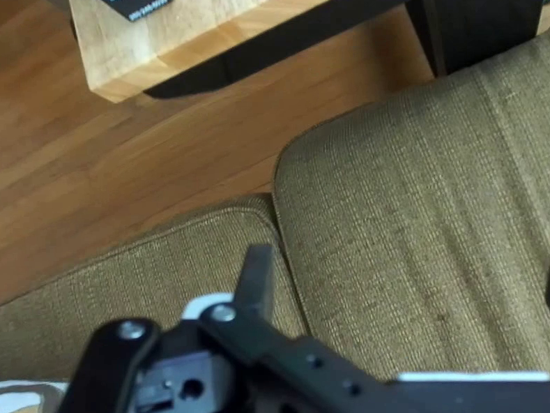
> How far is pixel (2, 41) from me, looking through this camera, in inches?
59.7 in.
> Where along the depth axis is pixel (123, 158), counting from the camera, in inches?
51.5 in.
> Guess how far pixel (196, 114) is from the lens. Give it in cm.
124.0 cm.
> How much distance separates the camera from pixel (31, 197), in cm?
140.8 cm.
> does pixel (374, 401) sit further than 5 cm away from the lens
Yes.
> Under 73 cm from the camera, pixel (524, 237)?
Yes.
